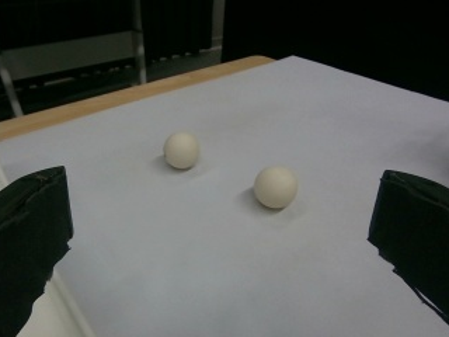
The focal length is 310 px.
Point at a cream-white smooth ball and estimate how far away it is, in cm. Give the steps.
Position in the image: (275, 181)
Edge pixels: (254, 187), (296, 187)
Apparent span = 296 − 254 = 42 px
True span ≈ 3.8 cm
Distance = focal length × true span / apparent span = 310 × 3.8 / 42 = 28.0 cm
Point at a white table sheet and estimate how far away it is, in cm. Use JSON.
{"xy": [191, 263], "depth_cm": 24.3}
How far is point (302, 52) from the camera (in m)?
0.991
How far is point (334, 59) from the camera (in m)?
0.906
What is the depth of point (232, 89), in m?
0.528
